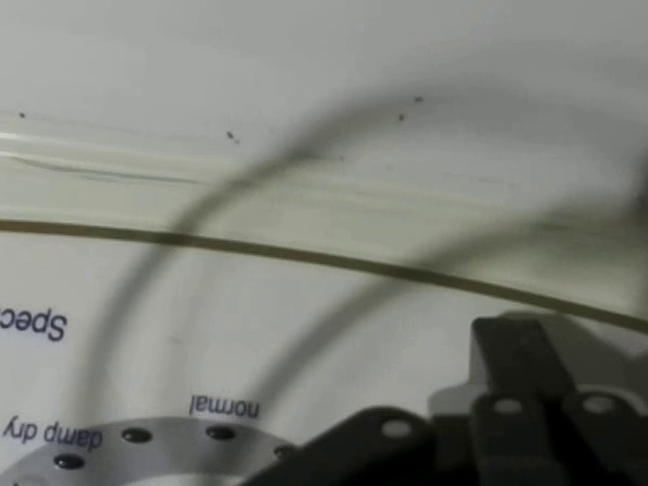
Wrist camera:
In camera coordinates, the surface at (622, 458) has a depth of 107 mm.
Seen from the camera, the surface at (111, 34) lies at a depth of 179 mm.
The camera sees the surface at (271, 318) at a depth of 179 mm.
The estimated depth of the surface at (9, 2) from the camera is 178 mm.
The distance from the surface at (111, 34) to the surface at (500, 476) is 129 mm.
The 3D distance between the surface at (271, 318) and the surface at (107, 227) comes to 44 mm.
